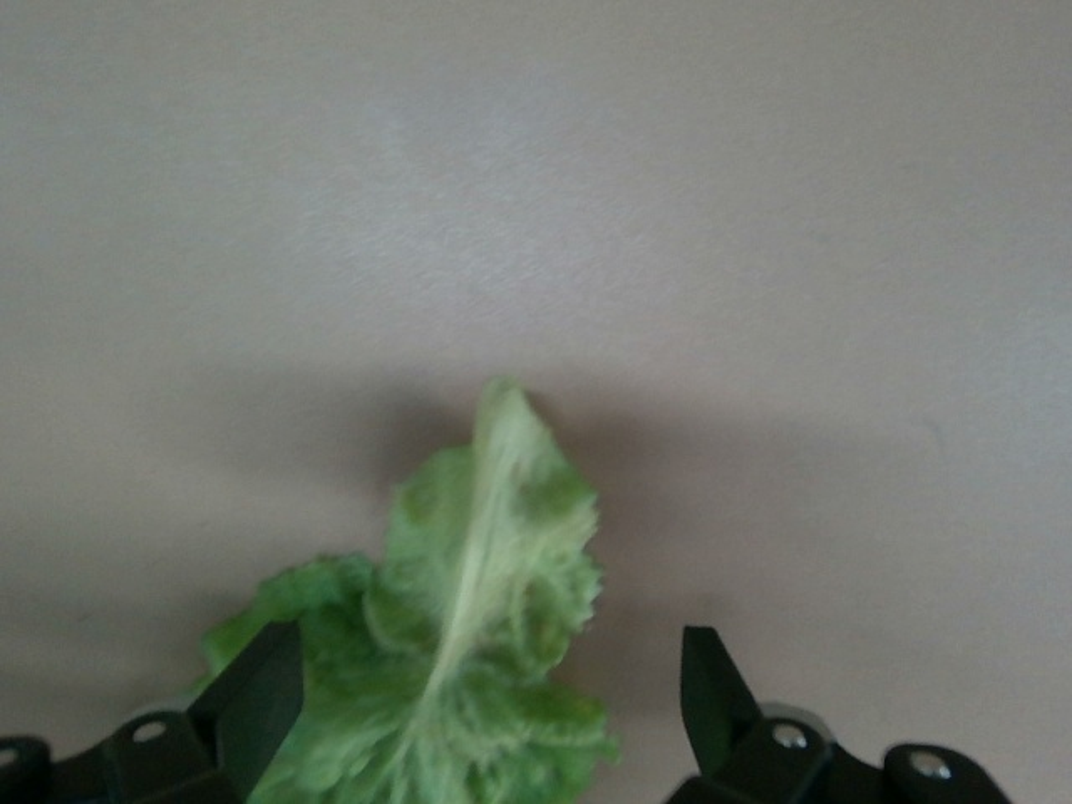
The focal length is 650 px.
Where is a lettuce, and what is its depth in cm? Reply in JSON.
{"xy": [432, 645], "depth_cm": 16.8}
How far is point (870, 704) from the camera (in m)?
0.19
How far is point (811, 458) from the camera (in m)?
0.18
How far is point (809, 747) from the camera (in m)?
0.10
